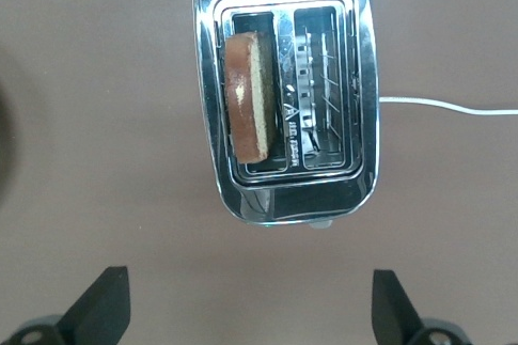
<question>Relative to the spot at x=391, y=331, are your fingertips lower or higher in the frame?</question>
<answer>Higher.</answer>
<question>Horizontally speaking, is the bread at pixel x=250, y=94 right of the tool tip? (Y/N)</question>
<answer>N.</answer>
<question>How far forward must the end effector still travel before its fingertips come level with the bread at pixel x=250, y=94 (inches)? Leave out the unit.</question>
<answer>6.0</answer>
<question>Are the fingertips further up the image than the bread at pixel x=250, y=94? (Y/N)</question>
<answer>N.</answer>
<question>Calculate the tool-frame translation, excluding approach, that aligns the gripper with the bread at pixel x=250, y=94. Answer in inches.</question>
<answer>left: 0.5 / up: 2.7</answer>
